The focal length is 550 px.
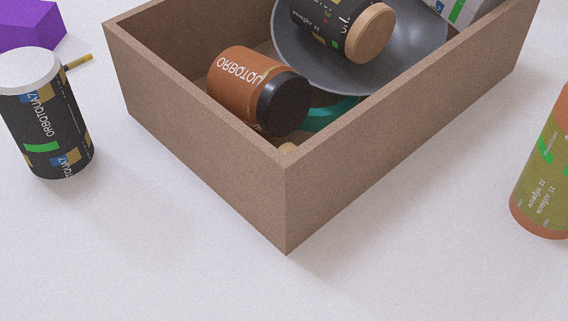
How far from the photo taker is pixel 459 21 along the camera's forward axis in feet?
1.869

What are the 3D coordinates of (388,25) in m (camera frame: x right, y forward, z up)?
(0.111, 0.576, 0.143)

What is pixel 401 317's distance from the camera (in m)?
0.450

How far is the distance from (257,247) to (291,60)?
21.5 cm

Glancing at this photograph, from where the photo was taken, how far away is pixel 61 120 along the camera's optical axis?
0.504 metres

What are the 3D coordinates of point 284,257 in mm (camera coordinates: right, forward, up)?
(0, 490, -88)

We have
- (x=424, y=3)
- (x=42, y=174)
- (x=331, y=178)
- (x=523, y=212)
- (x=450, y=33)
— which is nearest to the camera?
(x=331, y=178)

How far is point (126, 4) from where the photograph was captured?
2.521ft

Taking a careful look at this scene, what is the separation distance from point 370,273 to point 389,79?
0.742 ft

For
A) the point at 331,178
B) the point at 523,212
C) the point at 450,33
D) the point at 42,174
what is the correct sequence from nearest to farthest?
1. the point at 331,178
2. the point at 523,212
3. the point at 42,174
4. the point at 450,33

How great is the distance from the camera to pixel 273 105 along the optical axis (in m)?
0.515

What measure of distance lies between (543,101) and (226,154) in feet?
1.264

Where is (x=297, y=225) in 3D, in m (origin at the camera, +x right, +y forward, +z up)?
(0.011, 0.471, -0.056)

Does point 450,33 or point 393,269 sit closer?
point 393,269

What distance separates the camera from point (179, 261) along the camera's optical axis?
1.602ft

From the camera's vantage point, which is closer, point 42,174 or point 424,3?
point 42,174

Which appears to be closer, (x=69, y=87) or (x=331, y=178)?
(x=331, y=178)

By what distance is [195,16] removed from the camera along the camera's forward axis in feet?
1.952

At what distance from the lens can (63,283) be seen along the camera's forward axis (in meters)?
0.474

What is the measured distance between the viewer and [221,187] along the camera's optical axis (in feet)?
1.708

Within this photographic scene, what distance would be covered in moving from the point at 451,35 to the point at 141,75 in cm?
39.5

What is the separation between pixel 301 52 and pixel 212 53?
0.108 metres
